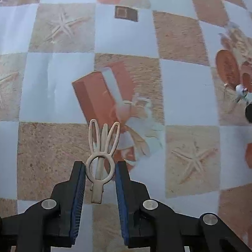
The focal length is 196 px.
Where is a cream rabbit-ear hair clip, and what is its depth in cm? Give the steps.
Pixel: (101, 157)
Edges: (97, 203), (104, 124)
Size in the image = √((104 − 97)² + (203 − 124)²) = 79 px
True size ≈ 5.8 cm
Depth = focal length × true size / size in the image = 196 × 5.8 / 79 = 14.4 cm
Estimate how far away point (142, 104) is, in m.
0.171
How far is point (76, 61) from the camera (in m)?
0.172
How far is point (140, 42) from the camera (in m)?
0.183
